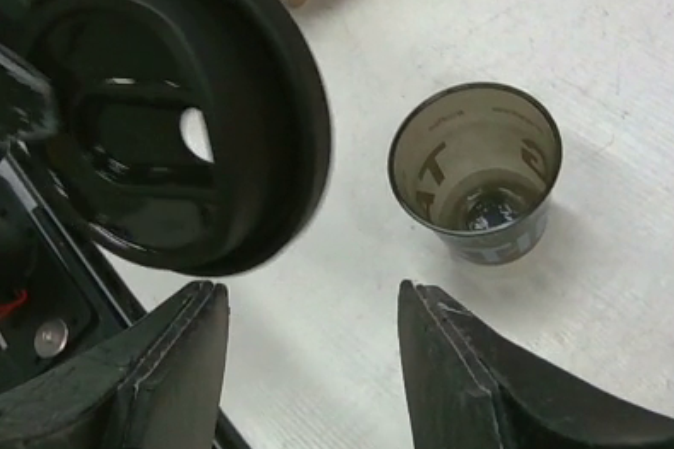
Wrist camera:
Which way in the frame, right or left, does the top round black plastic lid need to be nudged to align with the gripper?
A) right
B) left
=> A
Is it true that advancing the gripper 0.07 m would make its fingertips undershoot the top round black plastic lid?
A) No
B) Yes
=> A
